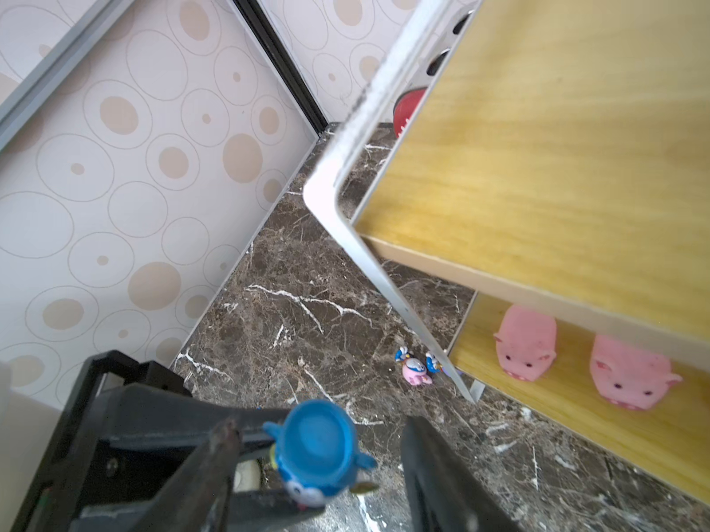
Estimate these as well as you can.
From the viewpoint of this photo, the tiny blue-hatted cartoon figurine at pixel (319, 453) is 9.2 cm away.
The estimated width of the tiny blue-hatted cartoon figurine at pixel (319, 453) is 2.7 cm.
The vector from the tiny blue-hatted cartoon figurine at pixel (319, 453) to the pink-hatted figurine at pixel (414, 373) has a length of 30.4 cm.
